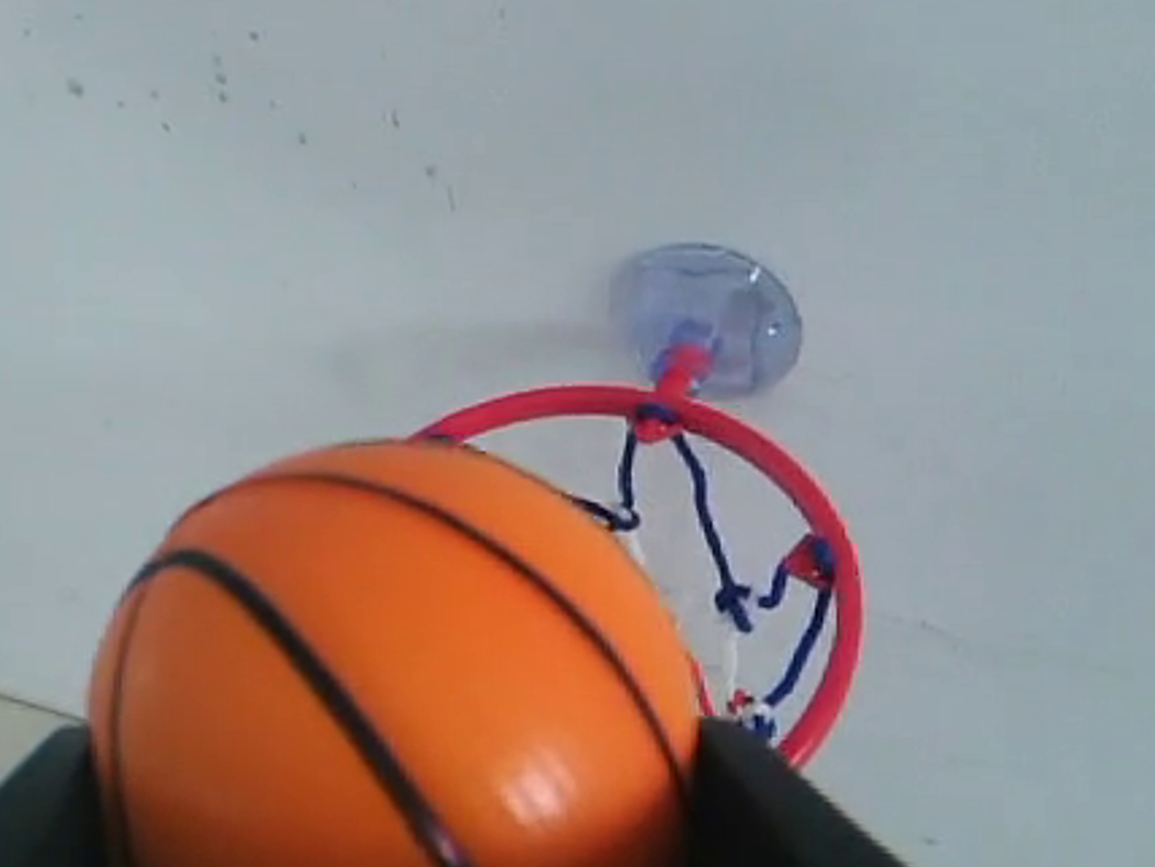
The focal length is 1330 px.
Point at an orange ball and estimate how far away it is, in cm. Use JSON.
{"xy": [395, 711], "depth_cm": 9.3}
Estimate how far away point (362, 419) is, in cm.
34.3
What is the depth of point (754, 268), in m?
0.265
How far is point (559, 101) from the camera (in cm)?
26.0
